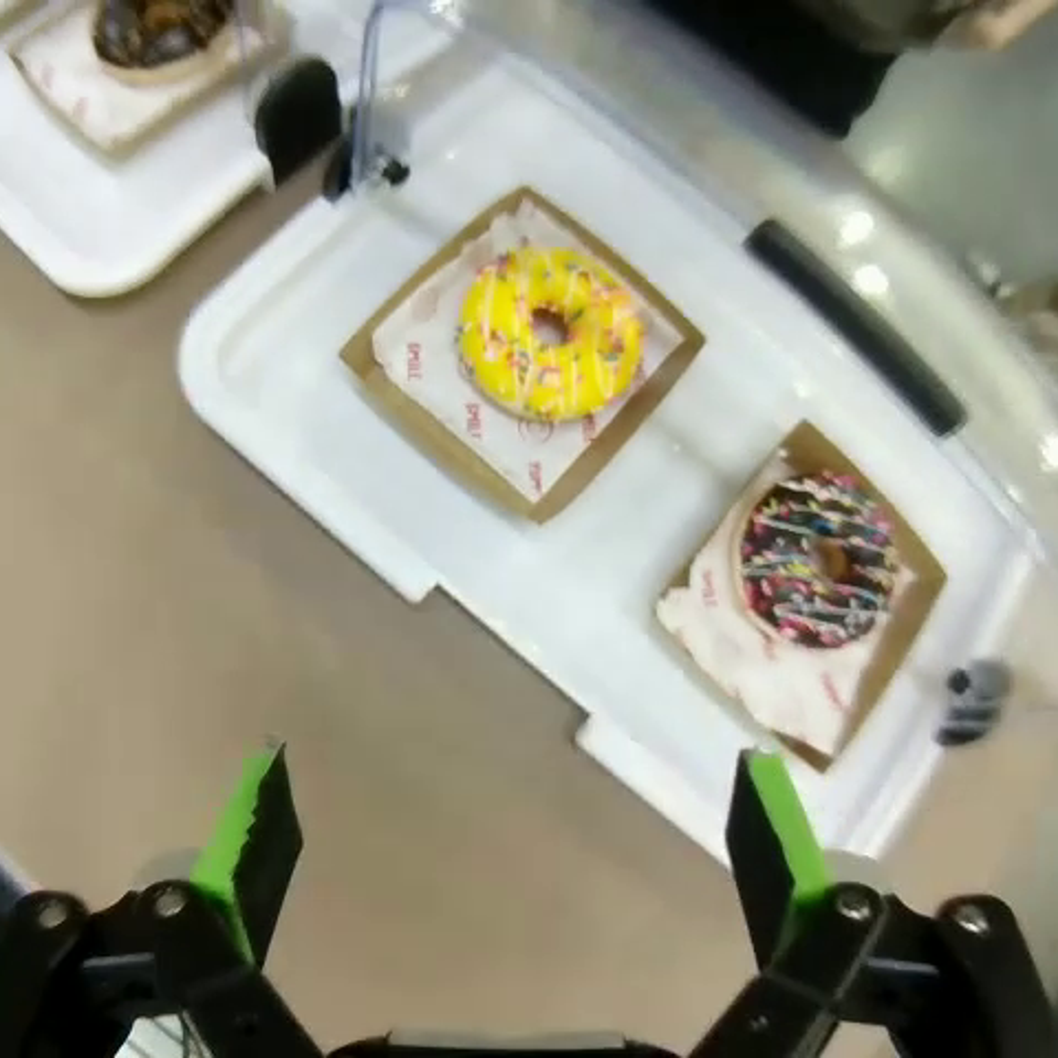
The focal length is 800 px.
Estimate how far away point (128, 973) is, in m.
0.085
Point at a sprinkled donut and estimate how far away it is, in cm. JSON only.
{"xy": [816, 560], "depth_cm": 38.5}
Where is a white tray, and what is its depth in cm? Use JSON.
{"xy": [98, 221], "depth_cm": 38.6}
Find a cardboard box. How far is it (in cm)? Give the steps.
Pixel: (415, 419)
Endpoints: (426, 264), (621, 447)
Span in pixels = sqrt((621 - 426)**2 + (447 - 264)**2) = 267 px
Real span ~ 13.6 cm
Distance from the camera = focal length * real span / span in pixels = 800 * 13.6 / 267 = 40.7 cm
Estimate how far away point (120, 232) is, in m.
0.386
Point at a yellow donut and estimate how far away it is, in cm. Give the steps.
Pixel: (556, 292)
Endpoints: (459, 333), (640, 333)
Span in pixels = 640 - 459 = 181 px
Real span ~ 9.2 cm
Distance from the camera = focal length * real span / span in pixels = 800 * 9.2 / 181 = 40.7 cm
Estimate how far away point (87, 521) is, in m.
0.373
